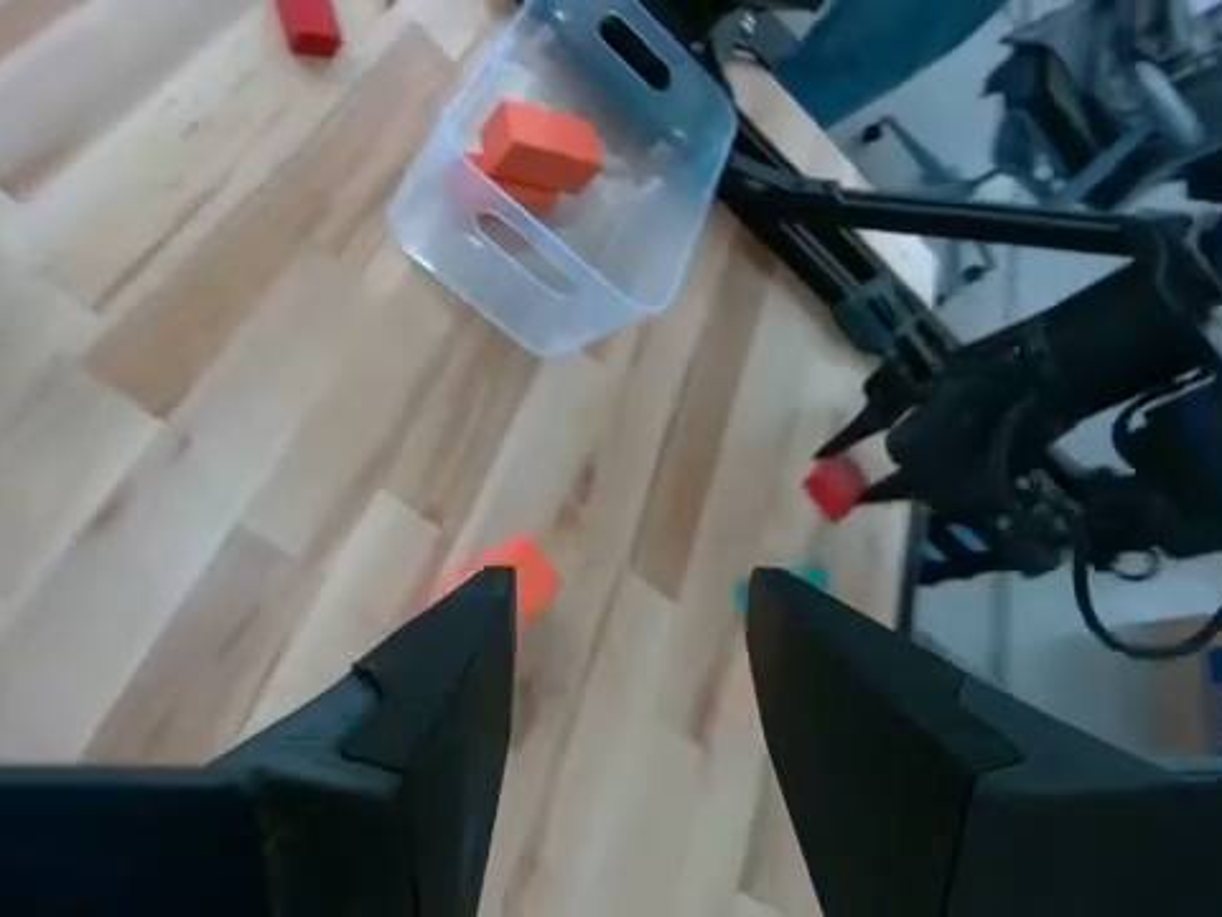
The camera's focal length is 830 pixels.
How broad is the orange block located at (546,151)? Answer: That'd be about 4.1 cm.
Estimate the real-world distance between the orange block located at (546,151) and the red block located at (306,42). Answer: approx 13.2 cm
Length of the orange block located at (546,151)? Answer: It's 6.6 cm long.
